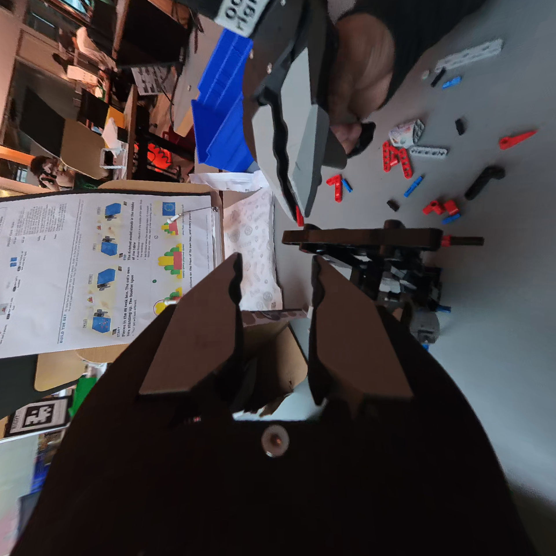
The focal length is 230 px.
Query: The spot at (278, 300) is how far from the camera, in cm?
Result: 40.5
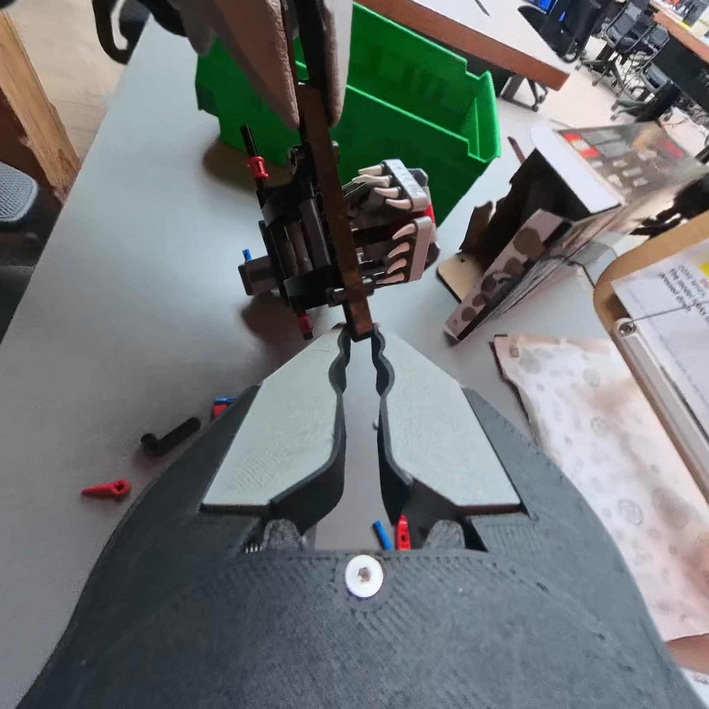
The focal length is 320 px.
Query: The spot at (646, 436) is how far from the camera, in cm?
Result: 28.9
